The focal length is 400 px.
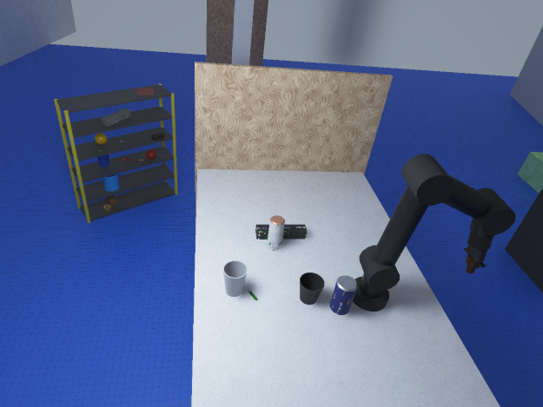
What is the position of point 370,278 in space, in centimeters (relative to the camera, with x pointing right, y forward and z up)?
(30.4, 122.1, -23.2)

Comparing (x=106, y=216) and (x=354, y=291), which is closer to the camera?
(x=354, y=291)

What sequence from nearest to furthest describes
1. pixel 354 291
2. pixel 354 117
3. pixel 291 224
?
pixel 354 291 → pixel 291 224 → pixel 354 117

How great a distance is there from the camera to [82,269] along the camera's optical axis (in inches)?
82.25

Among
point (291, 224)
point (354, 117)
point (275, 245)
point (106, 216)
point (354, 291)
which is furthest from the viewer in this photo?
point (106, 216)

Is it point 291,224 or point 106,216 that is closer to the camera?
point 291,224

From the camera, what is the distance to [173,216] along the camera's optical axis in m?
2.52

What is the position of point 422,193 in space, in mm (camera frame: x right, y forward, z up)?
(395, 1038, 25)

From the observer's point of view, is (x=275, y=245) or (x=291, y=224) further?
(x=291, y=224)

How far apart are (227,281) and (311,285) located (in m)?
0.28

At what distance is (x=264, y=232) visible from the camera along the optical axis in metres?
1.51

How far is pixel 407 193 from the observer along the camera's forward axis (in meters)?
1.09

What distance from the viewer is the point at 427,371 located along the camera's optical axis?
1.15 metres

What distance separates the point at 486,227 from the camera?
3.834ft

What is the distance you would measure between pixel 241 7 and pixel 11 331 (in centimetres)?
197.3

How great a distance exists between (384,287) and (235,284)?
0.47 meters

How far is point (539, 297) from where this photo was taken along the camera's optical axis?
90.39 inches

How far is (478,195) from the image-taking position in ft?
3.69

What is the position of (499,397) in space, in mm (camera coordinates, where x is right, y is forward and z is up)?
(1010, 1766, -860)

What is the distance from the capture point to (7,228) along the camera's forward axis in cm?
227.0

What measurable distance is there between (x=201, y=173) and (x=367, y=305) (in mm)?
971

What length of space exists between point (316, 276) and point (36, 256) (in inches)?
64.09

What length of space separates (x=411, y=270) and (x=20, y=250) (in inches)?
78.55
